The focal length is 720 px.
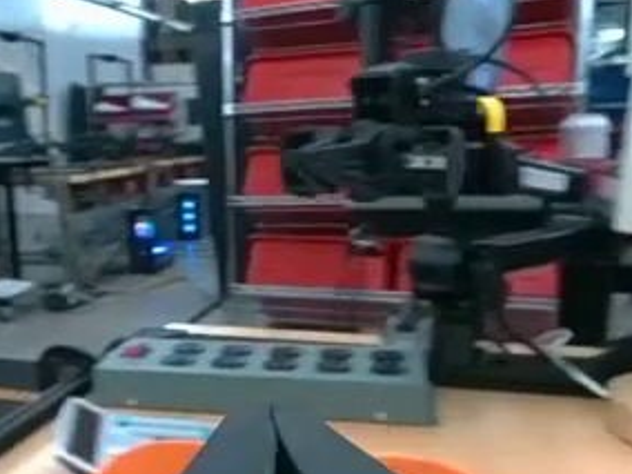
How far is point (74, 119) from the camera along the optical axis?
18.244ft

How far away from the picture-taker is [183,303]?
5228 mm

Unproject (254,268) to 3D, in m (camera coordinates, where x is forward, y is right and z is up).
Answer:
(3.431, -0.300, -0.151)

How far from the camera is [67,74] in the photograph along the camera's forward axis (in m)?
5.834

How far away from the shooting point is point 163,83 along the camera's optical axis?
6080 millimetres

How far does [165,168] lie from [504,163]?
5685 mm

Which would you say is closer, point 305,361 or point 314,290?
point 305,361

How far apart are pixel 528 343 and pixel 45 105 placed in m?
5.132

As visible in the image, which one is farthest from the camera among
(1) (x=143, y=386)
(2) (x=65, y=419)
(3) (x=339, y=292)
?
(3) (x=339, y=292)

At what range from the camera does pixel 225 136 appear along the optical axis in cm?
346.4

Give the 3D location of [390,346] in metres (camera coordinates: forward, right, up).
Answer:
(0.784, 0.077, -0.118)

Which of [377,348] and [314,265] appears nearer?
[377,348]

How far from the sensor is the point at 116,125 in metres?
5.793

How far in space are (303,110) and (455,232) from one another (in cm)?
242.3

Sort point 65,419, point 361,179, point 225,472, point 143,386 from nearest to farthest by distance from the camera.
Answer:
point 225,472
point 65,419
point 361,179
point 143,386

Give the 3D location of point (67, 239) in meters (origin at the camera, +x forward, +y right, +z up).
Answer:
(5.672, -2.019, -0.013)

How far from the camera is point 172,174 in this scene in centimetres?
643.5

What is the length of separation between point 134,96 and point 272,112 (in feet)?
9.803

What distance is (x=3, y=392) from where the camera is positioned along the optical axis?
341.5 centimetres

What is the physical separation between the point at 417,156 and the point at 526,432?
0.268 metres

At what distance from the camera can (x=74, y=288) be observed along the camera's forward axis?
554.0cm

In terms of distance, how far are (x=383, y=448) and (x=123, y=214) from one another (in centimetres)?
588.8

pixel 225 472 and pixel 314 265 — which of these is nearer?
pixel 225 472
